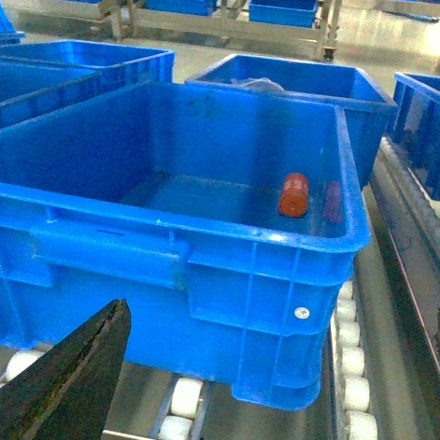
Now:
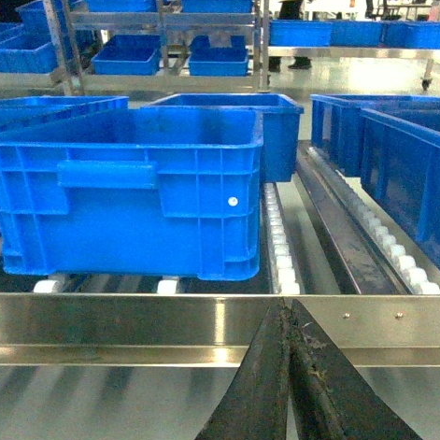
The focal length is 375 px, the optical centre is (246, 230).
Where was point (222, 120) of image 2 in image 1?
[288, 113]
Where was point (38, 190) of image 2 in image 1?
[11, 247]
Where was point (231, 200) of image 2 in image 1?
[299, 311]
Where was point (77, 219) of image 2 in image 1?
[65, 292]
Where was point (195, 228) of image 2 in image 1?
[237, 336]
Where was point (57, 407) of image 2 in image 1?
hidden
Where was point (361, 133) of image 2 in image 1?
out of view
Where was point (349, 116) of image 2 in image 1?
out of view
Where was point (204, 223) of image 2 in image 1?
[251, 335]
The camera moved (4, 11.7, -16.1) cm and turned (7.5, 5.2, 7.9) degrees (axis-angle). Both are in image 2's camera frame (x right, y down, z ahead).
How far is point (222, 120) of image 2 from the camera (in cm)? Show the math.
Same point in image 1: (288, 113)
Lens distortion: small
With the camera's turn undone = (288, 113) rotated by (-7.5, -5.2, -7.9) degrees = (241, 163)
Disparity in y = 163 - 120 = 43 px
Pixels from centre = 163 - 230 = -67 px
Depth = (focal length · move down - pixels from centre · move ahead) / disparity = (375 · 11.7 - (-67) · (-16.1)) / 43 = (4387.5 - 1078.7) / 43 = 3308.8 / 43 = 76.9 cm
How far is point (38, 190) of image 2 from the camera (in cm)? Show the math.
Same point in image 1: (11, 247)
Lens distortion: small
With the camera's turn undone = (11, 247) rotated by (-7.5, -5.2, -7.9) degrees = (-36, 337)
Disparity in y = 337 - 190 = 147 px
Pixels from centre = 337 - 230 = 107 px
Depth = (focal length · move down - pixels from centre · move ahead) / disparity = (375 · 11.7 - 107 · (-16.1)) / 147 = (4387.5 - (-1722.7)) / 147 = 6110.2 / 147 = 41.6 cm
